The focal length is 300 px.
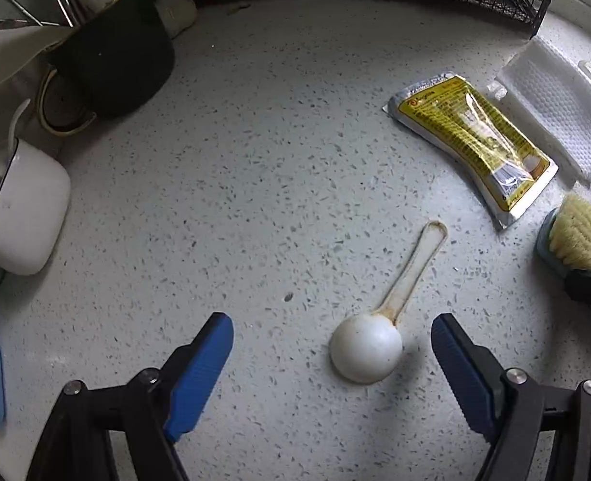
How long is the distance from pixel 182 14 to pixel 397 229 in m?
0.268

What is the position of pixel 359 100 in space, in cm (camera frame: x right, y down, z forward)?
(3.7, -8.5, 15.9)

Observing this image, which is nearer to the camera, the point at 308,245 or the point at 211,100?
the point at 308,245

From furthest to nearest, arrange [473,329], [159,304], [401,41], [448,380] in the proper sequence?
[401,41] > [159,304] > [473,329] > [448,380]

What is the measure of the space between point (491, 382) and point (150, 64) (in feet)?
0.849

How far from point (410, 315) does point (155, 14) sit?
25.6 centimetres

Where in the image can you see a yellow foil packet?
(474, 141)

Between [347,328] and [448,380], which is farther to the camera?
[347,328]

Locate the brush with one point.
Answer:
(585,242)

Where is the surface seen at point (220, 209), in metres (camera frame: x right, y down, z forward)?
(-0.040, -0.016, 0.149)

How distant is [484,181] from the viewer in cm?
12.6

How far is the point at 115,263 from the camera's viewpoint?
0.492 ft

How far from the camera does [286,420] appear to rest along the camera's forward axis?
0.373 feet

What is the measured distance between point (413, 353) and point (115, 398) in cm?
11.7

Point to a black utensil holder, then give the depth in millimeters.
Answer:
(112, 59), 141 millimeters

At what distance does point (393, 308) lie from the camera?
122mm

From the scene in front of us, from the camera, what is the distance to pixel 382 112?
0.154m

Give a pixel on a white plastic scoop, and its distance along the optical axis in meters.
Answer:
[366, 351], 0.112 meters

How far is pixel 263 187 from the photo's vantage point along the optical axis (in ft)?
0.490

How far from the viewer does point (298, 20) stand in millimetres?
196

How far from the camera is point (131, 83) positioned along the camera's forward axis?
0.167 meters

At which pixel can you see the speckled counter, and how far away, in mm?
(252, 180), 152 mm
